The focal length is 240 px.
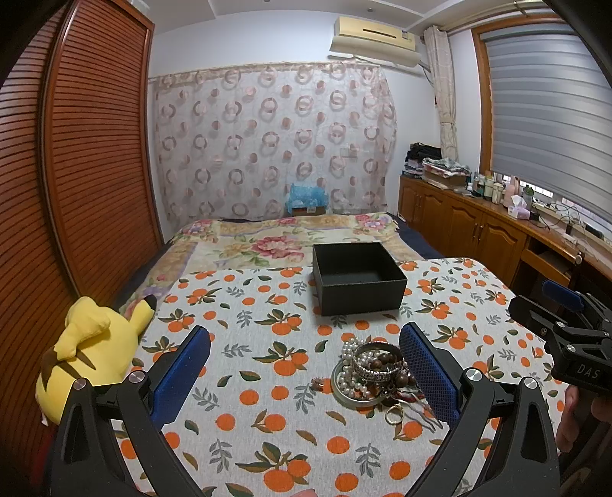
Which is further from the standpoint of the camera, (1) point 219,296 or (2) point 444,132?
(2) point 444,132

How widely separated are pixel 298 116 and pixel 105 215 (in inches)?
69.77

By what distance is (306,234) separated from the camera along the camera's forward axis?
1.37 metres

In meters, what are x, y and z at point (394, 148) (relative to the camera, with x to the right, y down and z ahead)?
(0.891, -1.124, 2.056)

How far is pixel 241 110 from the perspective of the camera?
1.73m

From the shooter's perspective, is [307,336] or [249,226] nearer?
[307,336]

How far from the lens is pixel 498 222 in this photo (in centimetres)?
108.3

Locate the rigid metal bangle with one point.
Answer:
(377, 354)

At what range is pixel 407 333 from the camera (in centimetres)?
10.0

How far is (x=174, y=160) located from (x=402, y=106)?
7.480 ft

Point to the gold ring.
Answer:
(394, 415)

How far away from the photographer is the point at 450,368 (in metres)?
0.07

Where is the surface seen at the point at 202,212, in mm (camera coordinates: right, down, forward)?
(-994, -456, 2090)

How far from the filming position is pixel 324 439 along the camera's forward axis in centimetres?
18.0

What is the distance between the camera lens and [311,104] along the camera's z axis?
179.4cm

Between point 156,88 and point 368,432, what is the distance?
263.7cm

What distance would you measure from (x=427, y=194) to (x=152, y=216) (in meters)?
2.08

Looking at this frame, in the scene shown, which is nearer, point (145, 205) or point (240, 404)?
point (240, 404)

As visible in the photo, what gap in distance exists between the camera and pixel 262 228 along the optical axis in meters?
1.43

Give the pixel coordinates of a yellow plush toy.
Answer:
[88,352]
